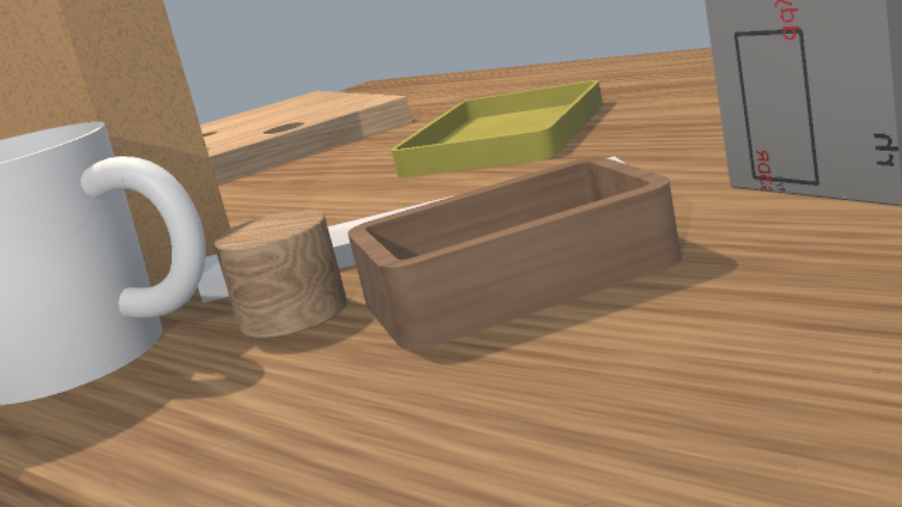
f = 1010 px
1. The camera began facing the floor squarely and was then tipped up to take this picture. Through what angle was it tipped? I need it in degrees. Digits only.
73
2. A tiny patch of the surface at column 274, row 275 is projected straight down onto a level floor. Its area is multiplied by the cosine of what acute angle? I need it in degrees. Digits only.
90
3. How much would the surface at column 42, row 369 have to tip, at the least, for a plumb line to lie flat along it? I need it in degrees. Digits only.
3
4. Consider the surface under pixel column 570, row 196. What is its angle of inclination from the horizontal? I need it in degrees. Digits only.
90
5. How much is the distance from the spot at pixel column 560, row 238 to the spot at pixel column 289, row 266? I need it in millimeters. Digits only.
85
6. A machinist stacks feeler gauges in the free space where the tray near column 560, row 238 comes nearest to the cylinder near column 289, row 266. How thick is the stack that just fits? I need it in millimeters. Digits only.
7
